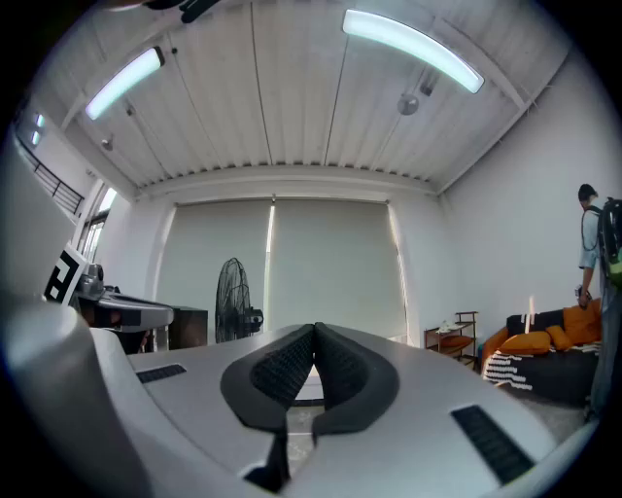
Where along the depth axis is point (391, 256), counting from the camera?
a. 8.1 m
b. 4.1 m
c. 2.1 m
c.
Please give distance of point (256, 162) from point (260, 252).
a. 2.0 m
b. 1.4 m
b.
Between point (190, 201) and point (382, 302), how far is it?
a. 6.4 m
b. 3.5 m
c. 11.6 m
d. 21.1 m
b.
What depth would a depth sensor at the camera report for point (382, 302)?
a. 7.9 m
b. 3.9 m
c. 1.9 m
c.
Answer this for the image: point (436, 248) closer to the camera than point (198, 144)?
a. Yes
b. No
b.
Point (260, 252) closer than 0.96 m to the lens?
a. No
b. Yes
a.
How far does point (256, 162) lie from the point of view of this shot?
a. 4.0 m
b. 15.7 m
c. 7.9 m
d. 2.0 m
d.
How far apart, point to point, are point (436, 248) and point (198, 144)?
a. 4.0 m
b. 2.2 m
a.
